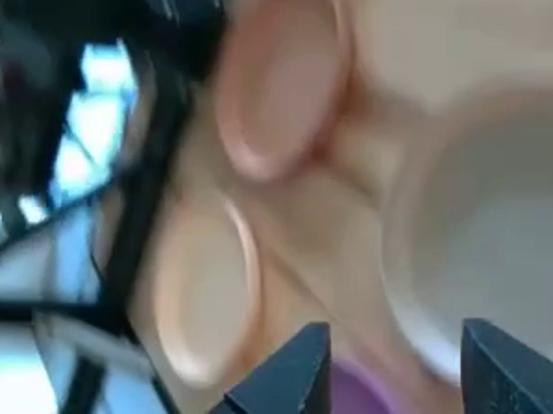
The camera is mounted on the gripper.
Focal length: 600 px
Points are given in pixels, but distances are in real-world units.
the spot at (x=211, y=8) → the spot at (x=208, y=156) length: 6.3 inches.
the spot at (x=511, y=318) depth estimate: 13.6 inches.
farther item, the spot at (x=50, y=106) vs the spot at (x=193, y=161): The spot at (x=193, y=161).
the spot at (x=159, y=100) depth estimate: 29.6 inches.
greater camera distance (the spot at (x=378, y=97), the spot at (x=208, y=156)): The spot at (x=208, y=156).
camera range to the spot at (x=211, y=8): 26.7 inches.
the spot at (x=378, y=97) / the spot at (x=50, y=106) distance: 9.4 inches.
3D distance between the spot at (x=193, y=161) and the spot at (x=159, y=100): 3.9 inches.
